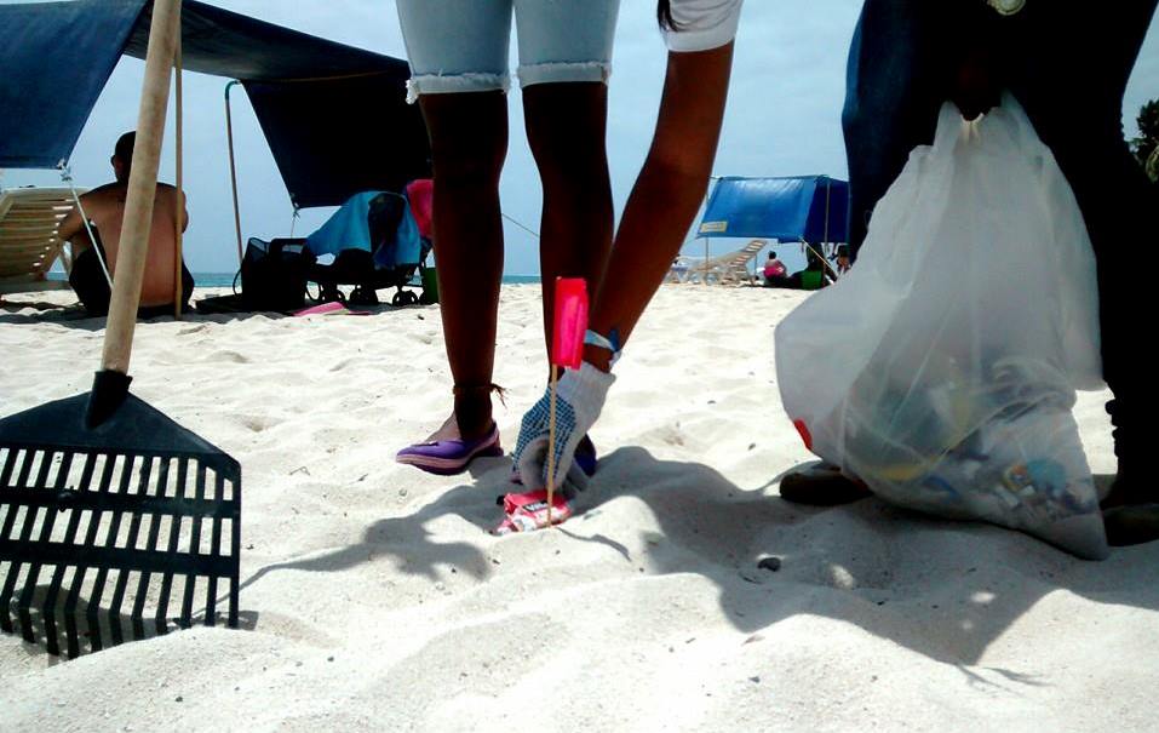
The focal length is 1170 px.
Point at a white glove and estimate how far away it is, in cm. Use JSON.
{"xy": [568, 427], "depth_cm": 158.9}
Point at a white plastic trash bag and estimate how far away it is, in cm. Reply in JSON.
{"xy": [962, 339], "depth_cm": 151.1}
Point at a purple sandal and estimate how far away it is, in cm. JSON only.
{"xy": [451, 453], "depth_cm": 184.9}
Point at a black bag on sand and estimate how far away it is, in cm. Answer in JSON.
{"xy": [275, 274], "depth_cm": 473.4}
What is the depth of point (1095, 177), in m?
1.50
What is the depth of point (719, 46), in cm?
157.2
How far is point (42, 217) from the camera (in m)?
4.74
